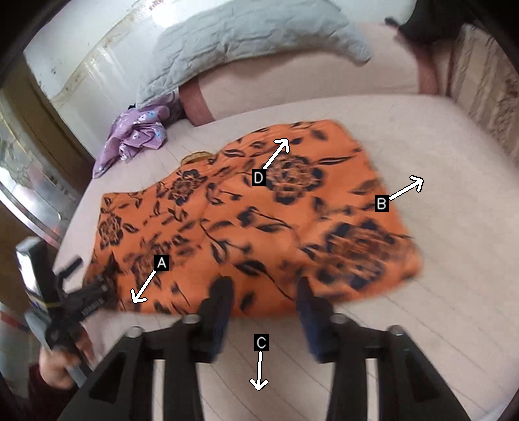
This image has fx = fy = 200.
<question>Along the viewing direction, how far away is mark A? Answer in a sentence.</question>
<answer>From the lens, mark A is about 19.3 cm away.</answer>
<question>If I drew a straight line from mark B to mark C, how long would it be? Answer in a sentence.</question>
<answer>Mark B and mark C sit about 31.5 cm from each other.</answer>
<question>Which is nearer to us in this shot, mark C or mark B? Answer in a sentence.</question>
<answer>When mark C and mark B are compared by distance to the camera, the closer is mark C.</answer>
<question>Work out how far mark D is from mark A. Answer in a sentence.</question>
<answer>The direct distance between mark D and mark A works out to 28.0 cm.</answer>
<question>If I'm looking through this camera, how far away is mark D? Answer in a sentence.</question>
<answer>From the viewpoint of this photo, mark D is 24.3 cm away.</answer>
